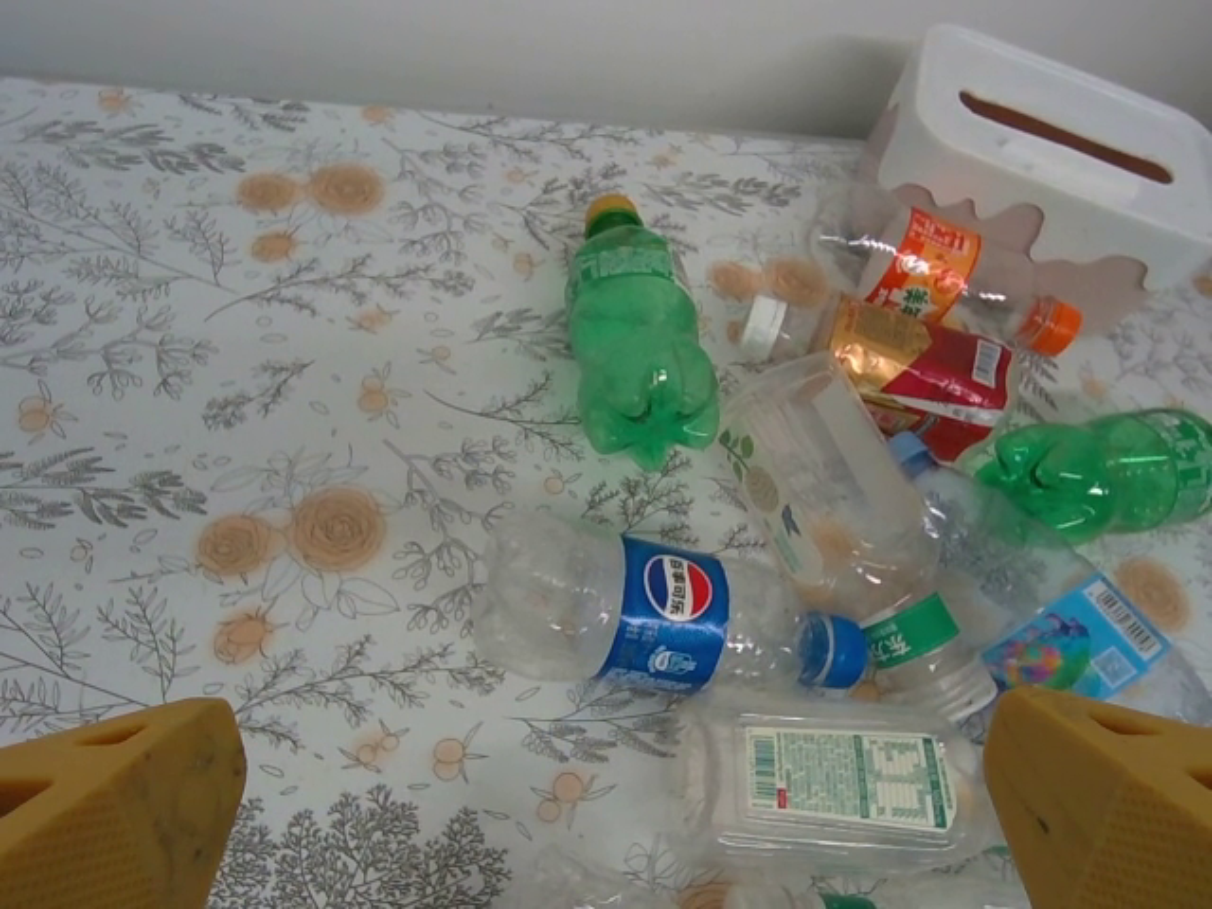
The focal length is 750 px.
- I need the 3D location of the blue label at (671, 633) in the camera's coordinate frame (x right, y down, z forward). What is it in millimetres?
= [26, 64, 266]
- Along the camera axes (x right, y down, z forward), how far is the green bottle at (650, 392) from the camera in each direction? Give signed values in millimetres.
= [22, -26, 310]
